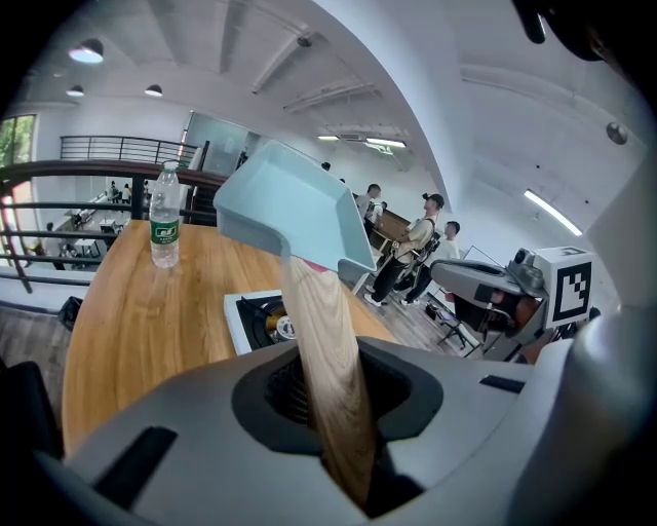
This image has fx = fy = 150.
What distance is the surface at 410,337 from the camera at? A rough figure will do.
194 centimetres
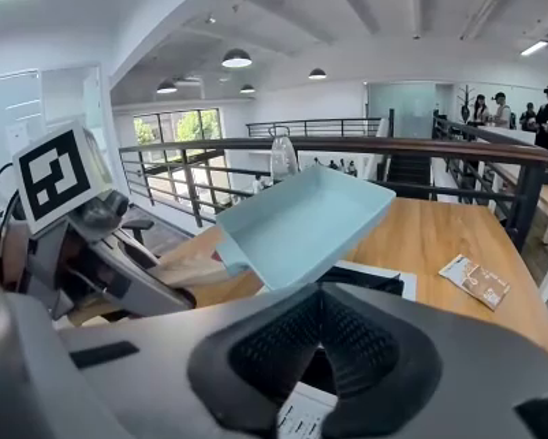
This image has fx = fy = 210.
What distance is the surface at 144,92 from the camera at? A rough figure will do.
464 centimetres
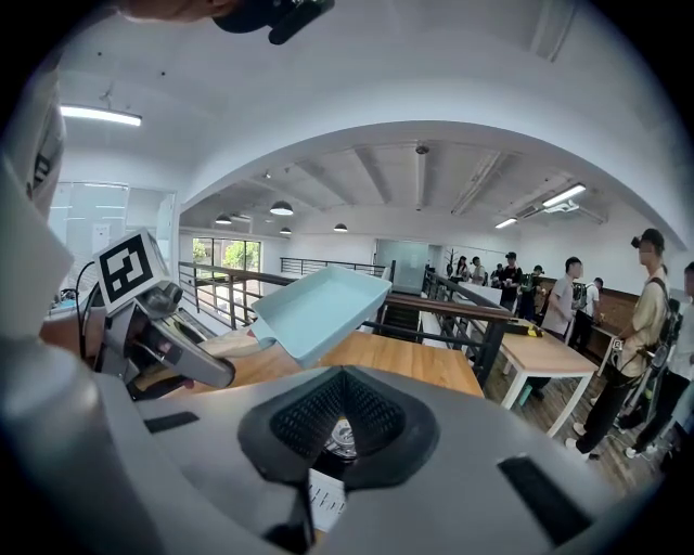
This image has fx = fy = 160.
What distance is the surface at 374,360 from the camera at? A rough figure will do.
69 centimetres
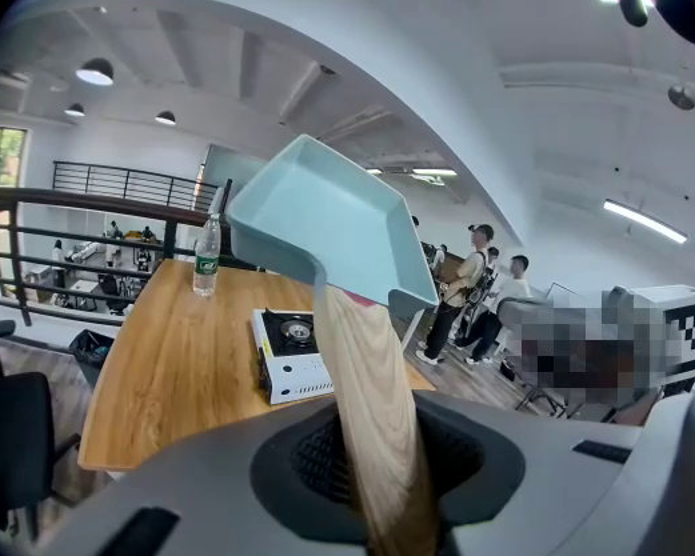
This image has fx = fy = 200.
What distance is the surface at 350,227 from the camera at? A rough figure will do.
21 centimetres
